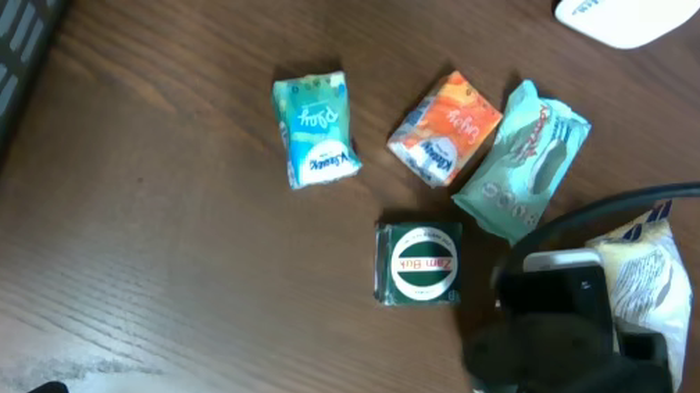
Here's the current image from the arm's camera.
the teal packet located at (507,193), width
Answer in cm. 5.4 centimeters
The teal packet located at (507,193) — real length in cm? 11.2 centimeters
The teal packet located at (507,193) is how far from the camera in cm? 34.1 centimeters
